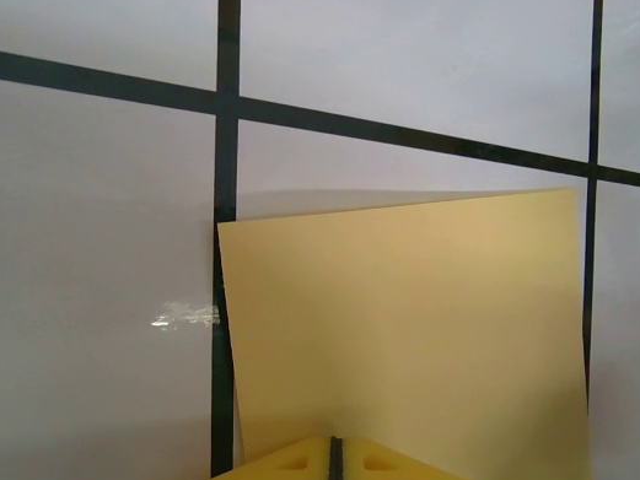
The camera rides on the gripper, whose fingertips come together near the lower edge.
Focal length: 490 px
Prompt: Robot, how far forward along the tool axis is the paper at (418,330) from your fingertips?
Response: about 2.0 cm

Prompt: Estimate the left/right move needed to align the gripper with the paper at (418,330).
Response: right by 1.8 cm

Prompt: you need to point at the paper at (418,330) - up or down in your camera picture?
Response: up

